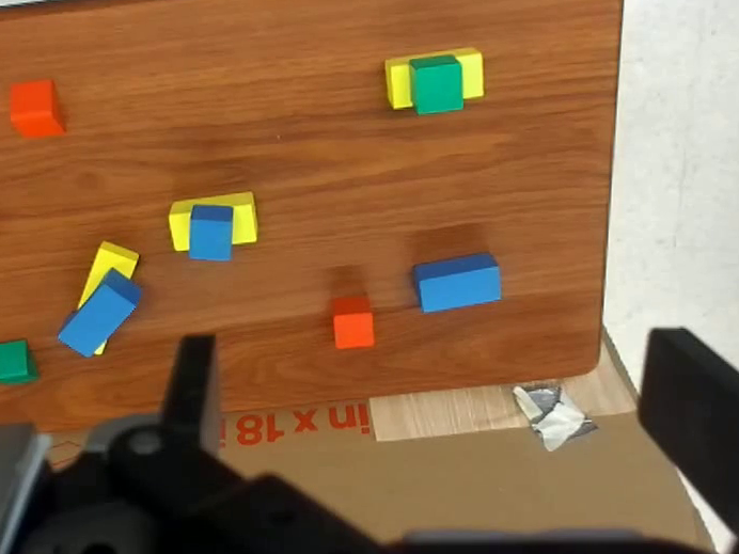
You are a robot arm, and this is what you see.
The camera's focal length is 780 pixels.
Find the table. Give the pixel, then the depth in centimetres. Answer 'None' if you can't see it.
column 301, row 122, 55.3 centimeters
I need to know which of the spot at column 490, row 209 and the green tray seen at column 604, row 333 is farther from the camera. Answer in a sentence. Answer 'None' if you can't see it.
None
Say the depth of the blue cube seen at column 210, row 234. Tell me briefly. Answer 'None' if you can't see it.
Around 51.3 centimeters.
